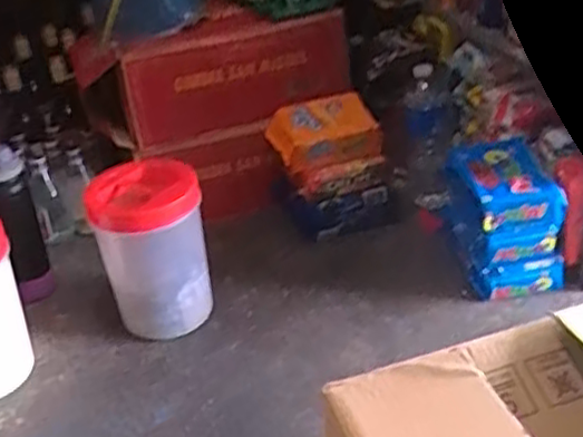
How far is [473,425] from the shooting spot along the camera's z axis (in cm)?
58.5

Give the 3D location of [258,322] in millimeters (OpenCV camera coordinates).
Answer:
(-52, 161, 1150)

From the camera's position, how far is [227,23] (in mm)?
1148

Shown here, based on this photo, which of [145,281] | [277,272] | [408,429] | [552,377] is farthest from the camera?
[277,272]

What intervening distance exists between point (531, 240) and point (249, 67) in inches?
20.37

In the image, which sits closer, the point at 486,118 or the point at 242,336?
the point at 242,336

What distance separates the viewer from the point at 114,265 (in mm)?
1026

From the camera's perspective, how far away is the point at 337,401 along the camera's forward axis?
62.3cm

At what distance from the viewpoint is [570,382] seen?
26.30 inches

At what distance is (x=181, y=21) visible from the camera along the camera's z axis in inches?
45.73

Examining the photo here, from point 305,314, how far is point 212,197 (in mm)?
287

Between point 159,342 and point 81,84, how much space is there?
42.1 centimetres

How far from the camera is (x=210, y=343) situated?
1.11 meters

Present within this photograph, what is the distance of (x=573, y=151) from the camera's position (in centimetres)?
107.3

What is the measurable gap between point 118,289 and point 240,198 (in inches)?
13.66

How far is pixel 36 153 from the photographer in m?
1.33

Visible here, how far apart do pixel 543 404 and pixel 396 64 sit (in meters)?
0.75

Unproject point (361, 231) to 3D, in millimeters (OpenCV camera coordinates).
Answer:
(124, 23, 1321)

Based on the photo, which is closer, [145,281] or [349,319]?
[145,281]

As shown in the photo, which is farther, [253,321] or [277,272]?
[277,272]

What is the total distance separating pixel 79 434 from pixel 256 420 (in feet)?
0.76

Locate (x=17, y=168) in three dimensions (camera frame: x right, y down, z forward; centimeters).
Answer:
(-40.4, -7.3, 108.1)

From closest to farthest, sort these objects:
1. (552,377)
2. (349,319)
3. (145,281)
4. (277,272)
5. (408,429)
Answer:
(408,429)
(552,377)
(145,281)
(349,319)
(277,272)
